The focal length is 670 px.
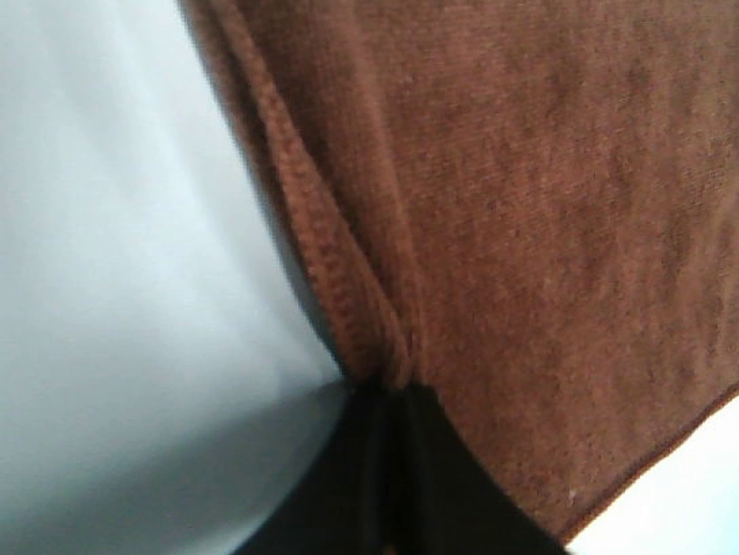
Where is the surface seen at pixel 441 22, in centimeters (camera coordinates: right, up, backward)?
(1.3, 4.6, -11.9)

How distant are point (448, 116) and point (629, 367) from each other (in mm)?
90

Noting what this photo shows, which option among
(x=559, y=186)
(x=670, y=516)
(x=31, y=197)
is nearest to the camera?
(x=31, y=197)

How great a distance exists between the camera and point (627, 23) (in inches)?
6.10

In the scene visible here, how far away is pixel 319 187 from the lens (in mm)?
105

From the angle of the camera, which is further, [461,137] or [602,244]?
[602,244]

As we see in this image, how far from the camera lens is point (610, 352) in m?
0.167

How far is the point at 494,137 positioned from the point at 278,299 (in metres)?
0.056

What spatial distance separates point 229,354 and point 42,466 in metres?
0.028

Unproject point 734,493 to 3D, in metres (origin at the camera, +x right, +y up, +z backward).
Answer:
(0.122, -0.072, -0.224)

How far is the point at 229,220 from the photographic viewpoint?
0.325 feet

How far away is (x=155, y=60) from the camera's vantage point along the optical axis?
3.54 inches

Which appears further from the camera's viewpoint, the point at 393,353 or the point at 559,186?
the point at 559,186

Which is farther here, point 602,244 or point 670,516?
point 670,516

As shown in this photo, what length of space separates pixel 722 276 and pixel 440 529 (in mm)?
163

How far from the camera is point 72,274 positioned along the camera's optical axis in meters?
0.087

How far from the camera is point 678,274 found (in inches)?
7.26

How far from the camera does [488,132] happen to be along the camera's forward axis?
5.14 inches

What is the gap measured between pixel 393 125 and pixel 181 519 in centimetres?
7.1

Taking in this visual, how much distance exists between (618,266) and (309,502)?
0.113 m

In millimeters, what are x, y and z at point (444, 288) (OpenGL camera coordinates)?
(14, -2, -127)

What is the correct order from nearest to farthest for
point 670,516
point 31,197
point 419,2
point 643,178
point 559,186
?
point 31,197 < point 419,2 < point 559,186 < point 643,178 < point 670,516

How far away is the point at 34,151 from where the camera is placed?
0.083 meters
